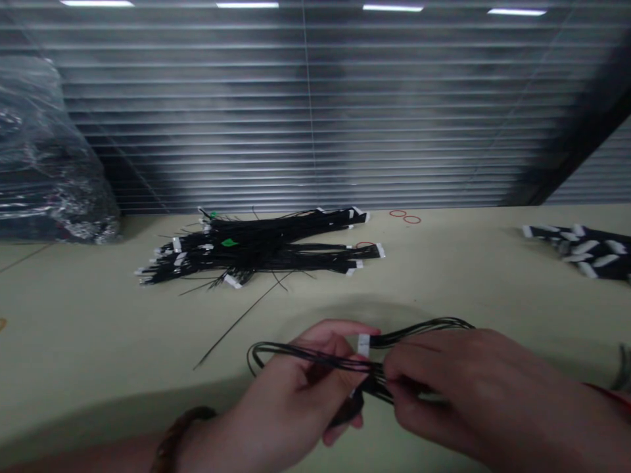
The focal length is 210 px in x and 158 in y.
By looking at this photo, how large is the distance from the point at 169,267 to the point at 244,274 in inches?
4.44

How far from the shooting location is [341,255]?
324mm

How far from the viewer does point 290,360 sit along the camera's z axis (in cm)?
14.6

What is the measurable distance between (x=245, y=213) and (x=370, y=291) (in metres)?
0.36

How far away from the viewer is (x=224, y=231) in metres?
0.39

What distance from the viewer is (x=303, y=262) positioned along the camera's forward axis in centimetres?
32.0

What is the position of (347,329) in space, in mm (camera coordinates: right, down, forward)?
(26, 97, 162)

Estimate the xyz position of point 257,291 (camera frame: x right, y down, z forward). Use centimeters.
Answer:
(-7.6, 9.6, 27.7)

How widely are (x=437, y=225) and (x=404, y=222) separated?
2.65 inches

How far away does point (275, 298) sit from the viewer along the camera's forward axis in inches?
10.55

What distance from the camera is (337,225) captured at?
410 millimetres

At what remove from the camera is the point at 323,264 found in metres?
0.32

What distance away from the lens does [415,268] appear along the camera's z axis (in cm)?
30.7

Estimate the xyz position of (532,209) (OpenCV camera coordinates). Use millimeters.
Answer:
(528, -88, 481)

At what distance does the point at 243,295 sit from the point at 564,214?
70.0 cm

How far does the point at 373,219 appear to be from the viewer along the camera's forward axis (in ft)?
1.46
